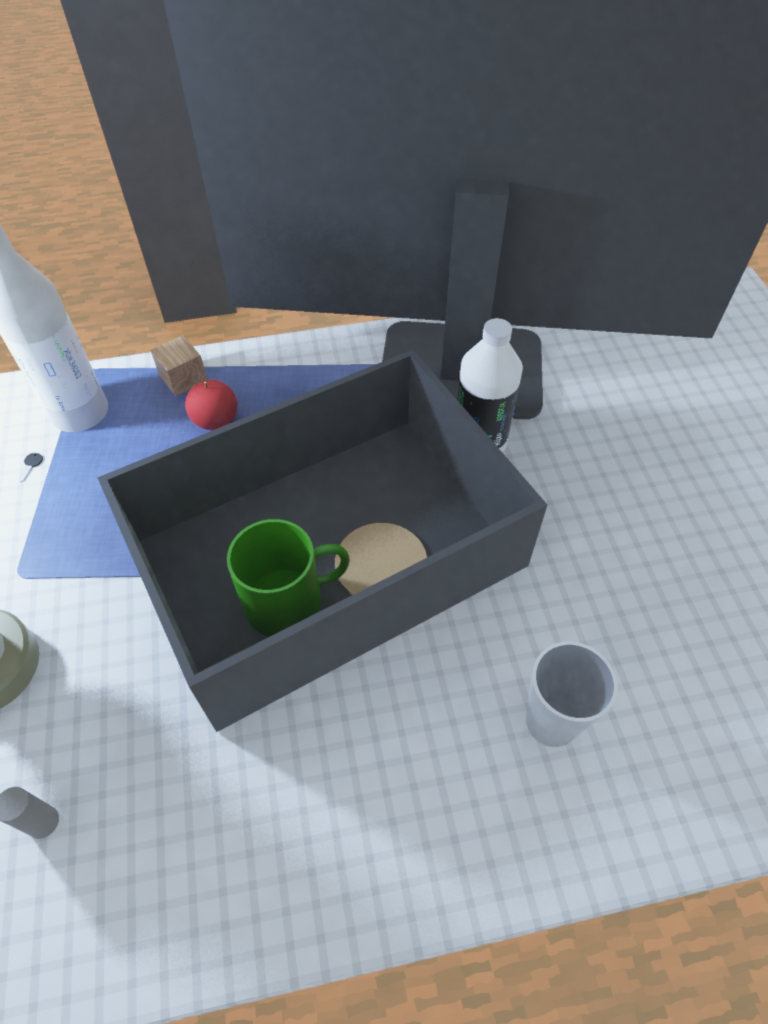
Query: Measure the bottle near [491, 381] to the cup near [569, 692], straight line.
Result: 342 millimetres
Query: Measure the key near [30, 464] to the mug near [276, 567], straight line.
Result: 361 millimetres
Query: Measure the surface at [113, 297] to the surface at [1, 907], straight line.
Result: 2213 millimetres
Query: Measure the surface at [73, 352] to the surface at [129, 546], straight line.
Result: 304 millimetres
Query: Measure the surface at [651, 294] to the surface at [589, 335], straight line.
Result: 182 millimetres
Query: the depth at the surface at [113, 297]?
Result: 2464 millimetres
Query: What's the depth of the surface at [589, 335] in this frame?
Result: 1039 millimetres
